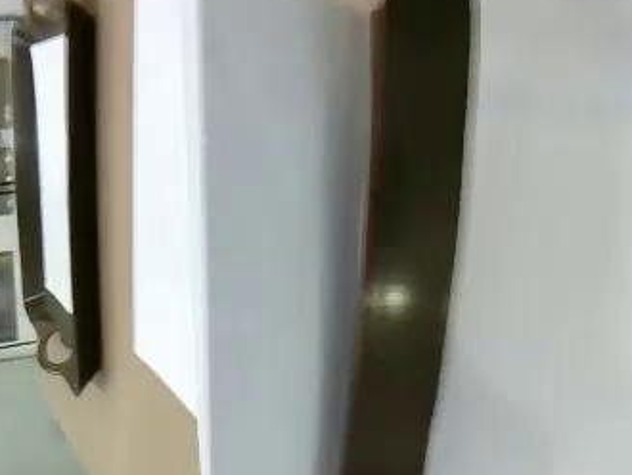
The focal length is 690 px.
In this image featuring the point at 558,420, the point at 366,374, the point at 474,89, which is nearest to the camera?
the point at 558,420

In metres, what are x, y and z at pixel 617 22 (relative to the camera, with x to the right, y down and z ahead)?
(0.084, -0.060, 0.174)

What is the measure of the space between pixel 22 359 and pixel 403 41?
189.38 inches

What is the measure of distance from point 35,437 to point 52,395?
165.04 inches

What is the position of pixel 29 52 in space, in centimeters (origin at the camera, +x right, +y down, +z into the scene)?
(-33.4, -23.1, 76.5)

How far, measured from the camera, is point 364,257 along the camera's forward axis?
0.237 meters

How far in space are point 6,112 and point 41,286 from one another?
3360mm

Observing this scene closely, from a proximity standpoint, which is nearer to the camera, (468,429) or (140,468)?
(468,429)

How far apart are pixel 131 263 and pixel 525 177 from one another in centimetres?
40.4

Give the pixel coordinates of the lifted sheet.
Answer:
[278, 230]

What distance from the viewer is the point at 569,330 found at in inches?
7.75

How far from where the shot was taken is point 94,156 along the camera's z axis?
60.2cm

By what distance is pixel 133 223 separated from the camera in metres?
0.533

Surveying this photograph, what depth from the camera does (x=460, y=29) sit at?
0.714 feet

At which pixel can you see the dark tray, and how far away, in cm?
(393, 297), 23.8 cm

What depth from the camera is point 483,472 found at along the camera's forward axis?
22.8cm

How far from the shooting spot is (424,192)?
9.05 inches

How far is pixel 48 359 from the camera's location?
758mm

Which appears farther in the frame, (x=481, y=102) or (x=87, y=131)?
(x=87, y=131)
